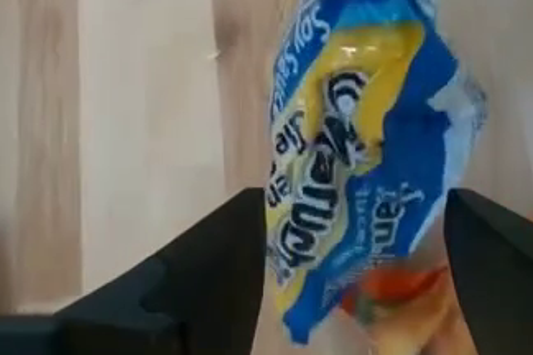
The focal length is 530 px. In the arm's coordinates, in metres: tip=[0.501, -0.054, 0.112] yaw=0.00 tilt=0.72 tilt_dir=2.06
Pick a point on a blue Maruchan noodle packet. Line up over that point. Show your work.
Blue Maruchan noodle packet: at (356, 143)
Where the gripper would land: (378, 217)
Gap right in the picture ≈ -0.002 m
Gap up in the picture ≈ 0.015 m
Picture right, in the arm's axes = (cos(yaw), sin(yaw)) = (cos(0.00), sin(0.00)) = (1.000, 0.000)
Picture up, in the arm's axes = (-sin(yaw), cos(yaw)) = (0.000, 1.000)
Move = gap right × picture right + gap up × picture up = -0.002 × (1.000, 0.000) + 0.015 × (0.000, 1.000) = (-0.002, 0.015) m
New position = tip + move = (0.501, -0.054) + (-0.002, 0.015) = (0.499, -0.039) m
Length of the move = √((-0.002)² + 0.015²) = 0.015 m
Lined up to begin with (within 0.02 m)? 0.015 < 0.02, so yes
